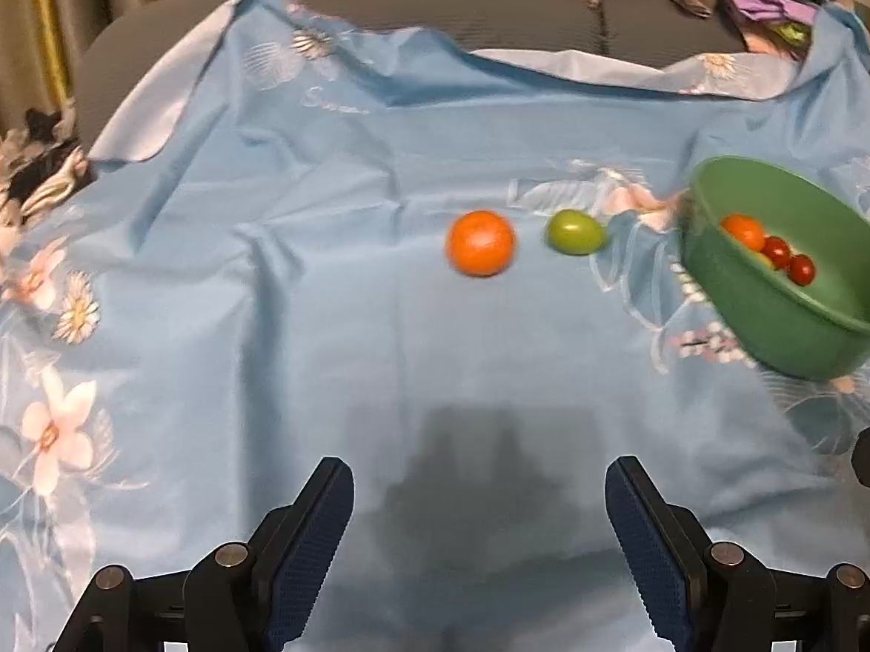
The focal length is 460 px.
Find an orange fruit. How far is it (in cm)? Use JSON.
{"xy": [479, 243], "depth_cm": 29.3}
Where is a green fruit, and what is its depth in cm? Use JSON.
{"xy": [574, 233], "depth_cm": 32.2}
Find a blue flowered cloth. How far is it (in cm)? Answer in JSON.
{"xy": [249, 303], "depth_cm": 24.7}
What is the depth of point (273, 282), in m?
0.286
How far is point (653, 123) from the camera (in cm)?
52.0
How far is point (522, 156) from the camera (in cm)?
42.9
